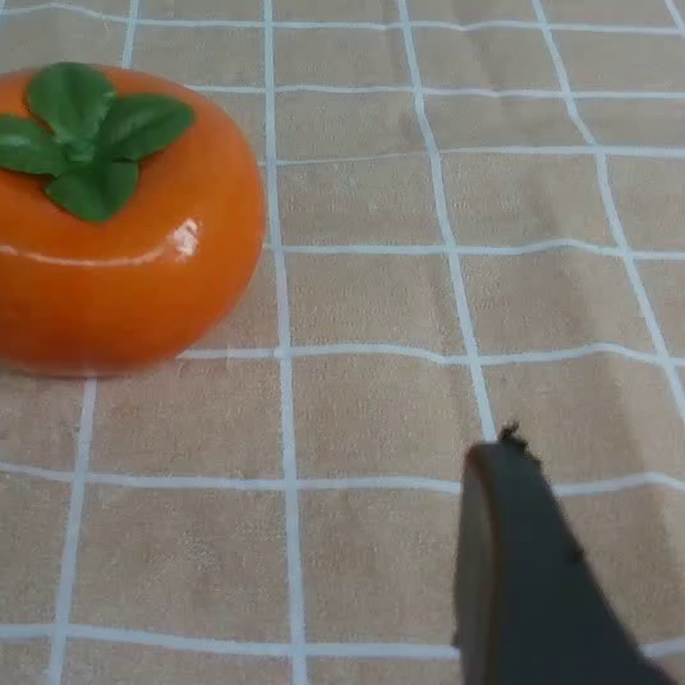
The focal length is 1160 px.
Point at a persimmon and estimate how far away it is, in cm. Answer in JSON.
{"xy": [78, 244], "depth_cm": 25.4}
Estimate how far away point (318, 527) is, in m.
0.26
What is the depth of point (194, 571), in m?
0.25
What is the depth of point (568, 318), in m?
0.30
